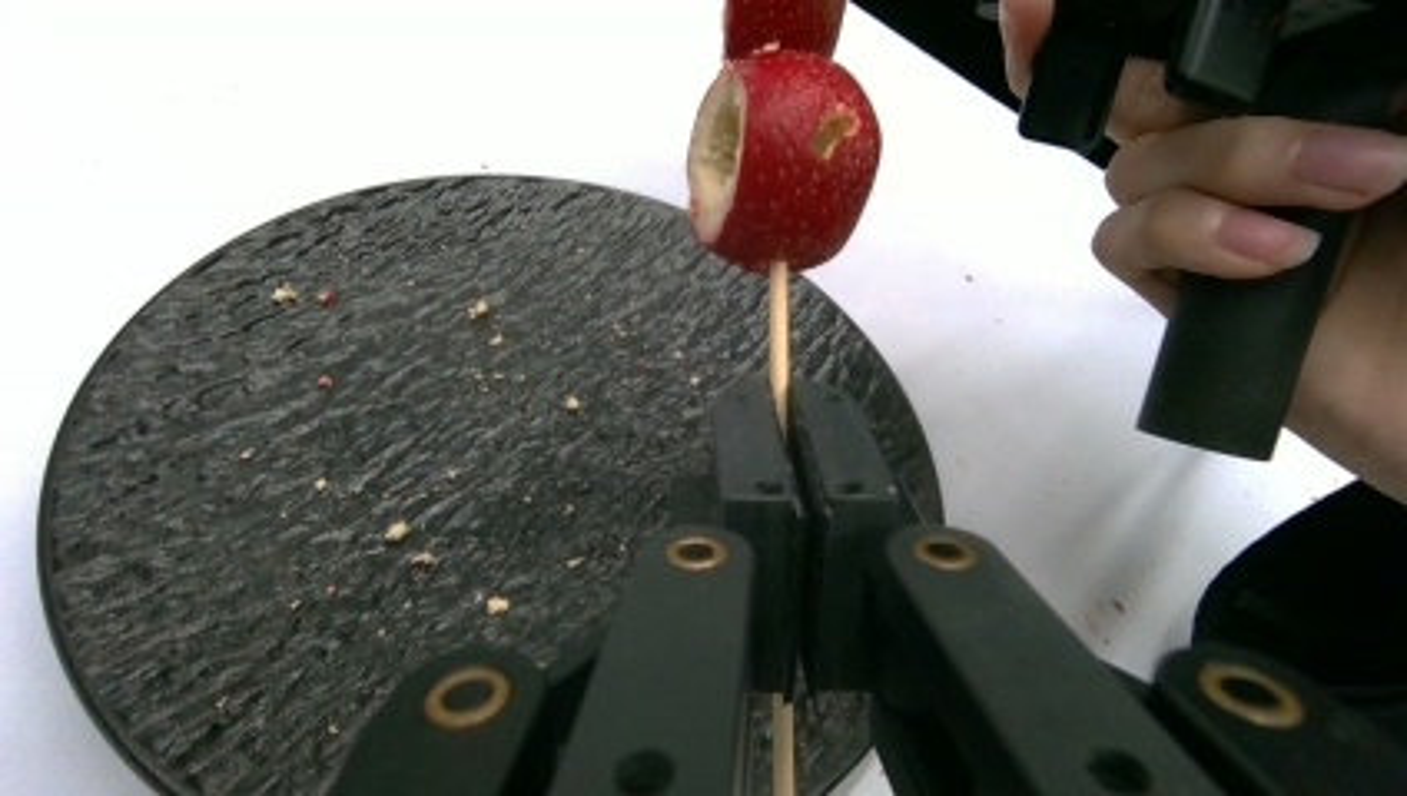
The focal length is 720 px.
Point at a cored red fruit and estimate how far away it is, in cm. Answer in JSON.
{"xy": [784, 140], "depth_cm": 8.0}
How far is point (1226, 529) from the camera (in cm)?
25.1
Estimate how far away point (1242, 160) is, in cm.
12.9
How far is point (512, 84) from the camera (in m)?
0.328
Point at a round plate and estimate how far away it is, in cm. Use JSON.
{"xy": [436, 363], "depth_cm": 20.1}
